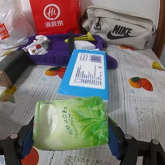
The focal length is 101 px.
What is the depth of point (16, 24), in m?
0.378
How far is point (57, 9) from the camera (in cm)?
35.3
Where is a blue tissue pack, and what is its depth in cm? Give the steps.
Location: (87, 73)
Endpoints: (65, 70), (107, 78)
Apparent span = √((107 - 65)² + (78 - 70)²) = 43 px
Actual span ≈ 8.6 cm
Depth = focal length · actual span / apparent span = 101 · 8.6 / 43 = 20.2 cm
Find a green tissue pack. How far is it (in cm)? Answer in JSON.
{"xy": [71, 124], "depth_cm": 9.3}
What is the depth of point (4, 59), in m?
0.277
